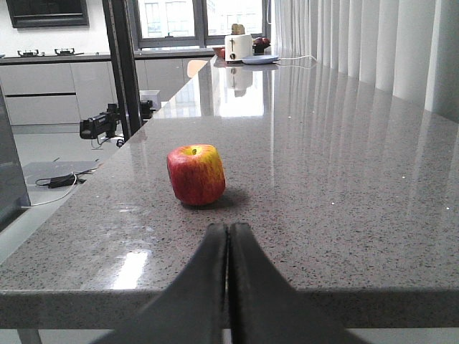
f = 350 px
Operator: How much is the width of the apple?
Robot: Approx. 0.06 m.
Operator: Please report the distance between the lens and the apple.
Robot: Approx. 0.40 m.
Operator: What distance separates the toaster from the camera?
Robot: Approx. 2.21 m.
